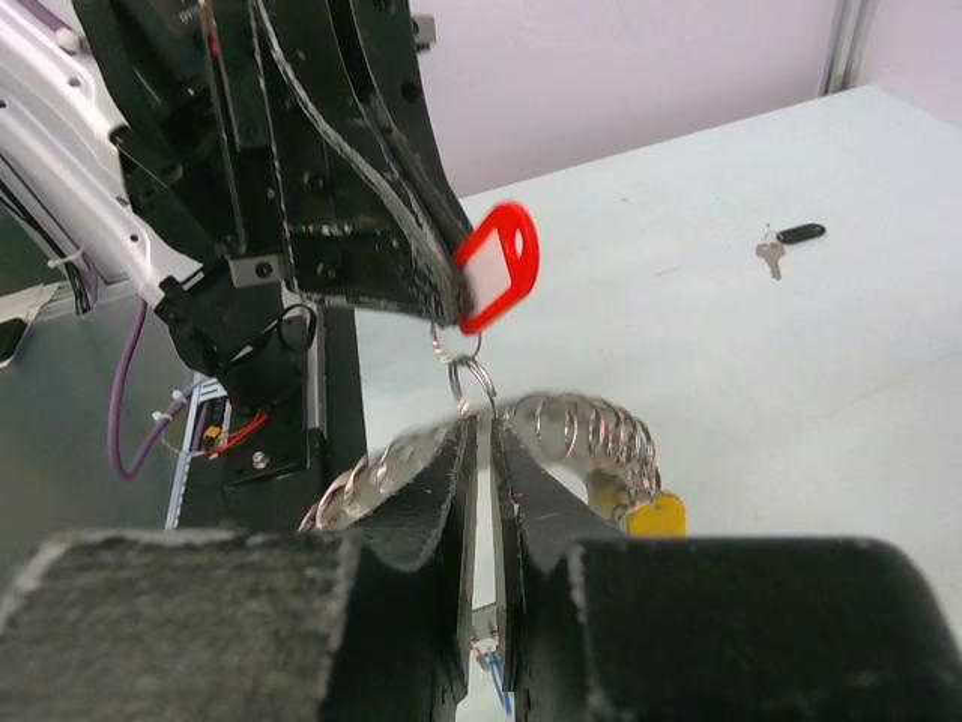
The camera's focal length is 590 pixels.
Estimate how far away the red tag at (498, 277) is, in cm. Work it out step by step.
True span ≈ 2.3 cm
Endpoints: (493, 211), (502, 314)
Span in pixels = √((502 − 493)² + (314 − 211)²) = 103 px
Depth = focal length × true span ÷ span in pixels = 590 × 2.3 ÷ 103 = 13.2 cm
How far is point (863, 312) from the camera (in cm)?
49.2
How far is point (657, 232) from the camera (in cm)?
61.7
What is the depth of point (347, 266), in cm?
19.7
